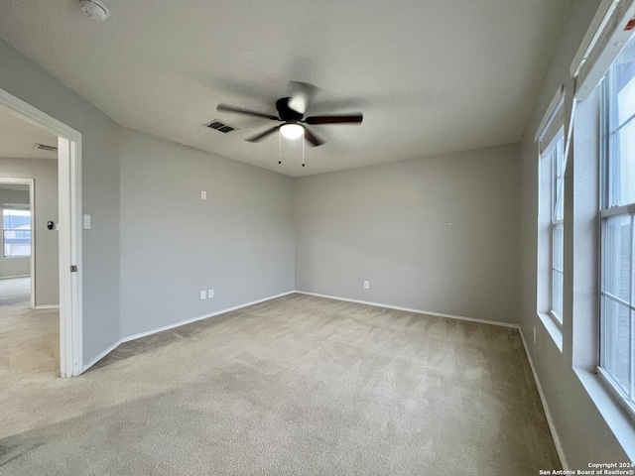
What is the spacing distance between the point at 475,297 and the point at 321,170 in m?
3.25

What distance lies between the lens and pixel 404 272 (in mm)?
4156

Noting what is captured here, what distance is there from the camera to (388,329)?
332 cm

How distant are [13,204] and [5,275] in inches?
74.5

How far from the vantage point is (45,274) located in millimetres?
4301

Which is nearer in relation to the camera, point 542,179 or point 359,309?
point 542,179

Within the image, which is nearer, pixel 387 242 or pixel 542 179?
pixel 542 179

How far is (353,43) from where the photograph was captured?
5.31 feet

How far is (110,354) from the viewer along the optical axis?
2604 mm

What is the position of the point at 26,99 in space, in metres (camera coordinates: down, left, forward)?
(-0.95, 2.01, 1.75)

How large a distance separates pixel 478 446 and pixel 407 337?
1.59 metres

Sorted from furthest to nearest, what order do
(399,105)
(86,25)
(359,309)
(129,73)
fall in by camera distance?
(359,309), (399,105), (129,73), (86,25)

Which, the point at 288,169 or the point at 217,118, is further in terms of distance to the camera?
the point at 288,169

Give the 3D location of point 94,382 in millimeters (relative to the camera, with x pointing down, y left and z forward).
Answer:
(1202, 1855, 2115)

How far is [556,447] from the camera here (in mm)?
1446

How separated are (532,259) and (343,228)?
286 cm

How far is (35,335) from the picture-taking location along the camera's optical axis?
3064 millimetres

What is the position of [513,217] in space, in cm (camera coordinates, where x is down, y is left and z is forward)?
(-27, -259, 336)

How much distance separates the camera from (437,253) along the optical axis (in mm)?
3889

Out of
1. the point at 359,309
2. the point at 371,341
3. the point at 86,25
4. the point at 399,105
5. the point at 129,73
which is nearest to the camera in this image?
the point at 86,25

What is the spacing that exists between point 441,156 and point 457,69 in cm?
213

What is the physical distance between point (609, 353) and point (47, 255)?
6.74 m

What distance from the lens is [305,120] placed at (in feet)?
7.20
